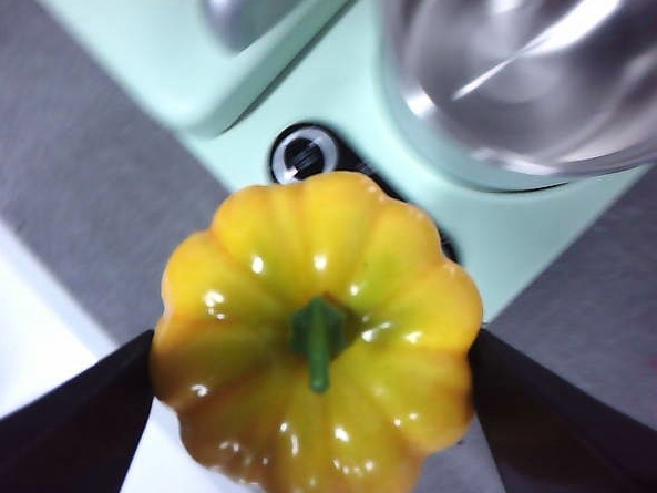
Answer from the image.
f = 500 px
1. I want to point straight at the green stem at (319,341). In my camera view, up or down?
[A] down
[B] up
[B]
